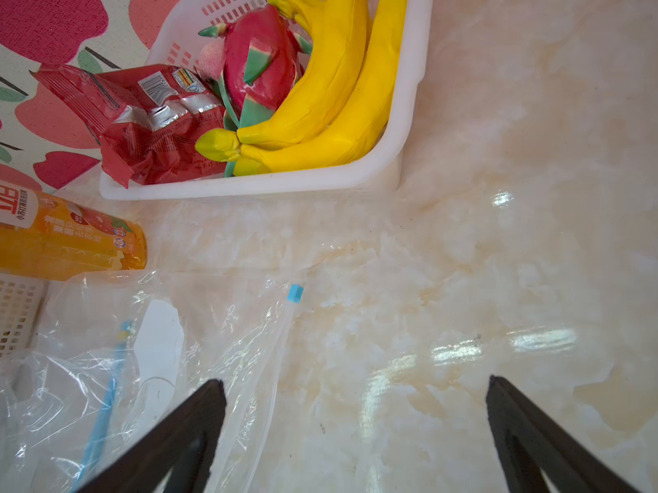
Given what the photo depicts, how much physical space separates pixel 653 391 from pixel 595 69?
0.221 meters

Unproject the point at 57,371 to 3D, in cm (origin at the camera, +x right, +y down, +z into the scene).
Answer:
(-40.3, 17.4, 45.8)

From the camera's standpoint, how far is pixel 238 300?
1.051 feet

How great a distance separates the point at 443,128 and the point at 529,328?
0.576 feet

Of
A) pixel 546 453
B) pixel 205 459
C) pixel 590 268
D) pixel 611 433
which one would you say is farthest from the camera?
pixel 590 268

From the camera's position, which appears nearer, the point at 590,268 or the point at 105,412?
the point at 590,268

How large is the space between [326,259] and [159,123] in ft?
0.775

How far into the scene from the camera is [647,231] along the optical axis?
0.532 ft

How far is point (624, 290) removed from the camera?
0.529 feet

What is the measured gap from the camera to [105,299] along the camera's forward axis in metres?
0.453

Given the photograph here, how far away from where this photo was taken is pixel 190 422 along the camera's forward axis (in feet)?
0.282

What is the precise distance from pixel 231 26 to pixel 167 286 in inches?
11.94

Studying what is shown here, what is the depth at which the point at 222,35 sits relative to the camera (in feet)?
0.989

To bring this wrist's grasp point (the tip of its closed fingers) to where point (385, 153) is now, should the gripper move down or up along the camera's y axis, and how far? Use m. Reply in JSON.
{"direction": "up", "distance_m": 0.097}

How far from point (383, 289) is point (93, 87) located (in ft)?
1.117

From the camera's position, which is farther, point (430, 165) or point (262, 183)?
point (430, 165)

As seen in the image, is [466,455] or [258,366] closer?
[466,455]

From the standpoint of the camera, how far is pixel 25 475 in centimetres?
41.8

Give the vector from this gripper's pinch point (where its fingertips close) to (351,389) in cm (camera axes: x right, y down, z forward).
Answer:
(1.0, 6.2, 13.5)

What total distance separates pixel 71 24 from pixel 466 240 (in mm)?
629

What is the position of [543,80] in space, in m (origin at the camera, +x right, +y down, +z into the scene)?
(0.185, -0.134, 0.218)

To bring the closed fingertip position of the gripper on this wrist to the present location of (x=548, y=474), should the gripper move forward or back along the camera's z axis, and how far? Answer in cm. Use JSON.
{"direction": "back", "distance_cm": 3.0}

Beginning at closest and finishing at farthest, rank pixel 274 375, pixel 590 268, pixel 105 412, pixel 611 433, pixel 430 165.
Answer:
pixel 611 433 → pixel 590 268 → pixel 430 165 → pixel 274 375 → pixel 105 412

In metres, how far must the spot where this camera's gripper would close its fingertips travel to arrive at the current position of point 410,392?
0.136

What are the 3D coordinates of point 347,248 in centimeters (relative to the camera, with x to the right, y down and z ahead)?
(2.0, 0.2, 27.0)

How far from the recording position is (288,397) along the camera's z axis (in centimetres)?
25.7

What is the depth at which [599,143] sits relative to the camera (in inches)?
7.39
